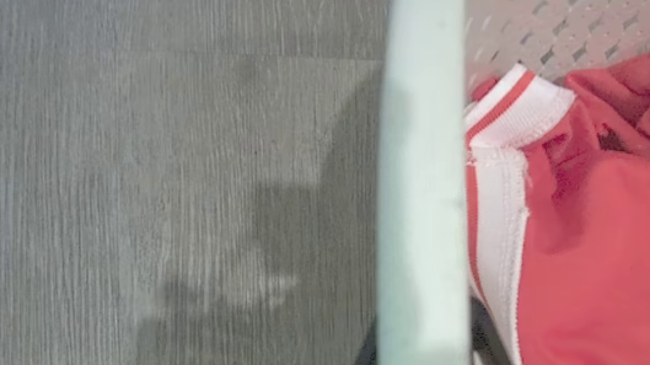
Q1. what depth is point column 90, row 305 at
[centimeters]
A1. 36.5 centimeters or so.

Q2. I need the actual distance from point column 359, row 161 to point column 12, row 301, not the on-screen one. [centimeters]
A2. My estimate is 20.8 centimeters.

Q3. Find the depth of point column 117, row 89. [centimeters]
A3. Point column 117, row 89 sits about 38.1 centimeters away.

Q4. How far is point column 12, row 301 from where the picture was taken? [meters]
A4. Roughly 0.367 meters.

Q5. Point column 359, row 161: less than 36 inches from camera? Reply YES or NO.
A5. YES.

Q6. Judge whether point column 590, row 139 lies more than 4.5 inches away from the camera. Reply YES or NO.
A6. YES.

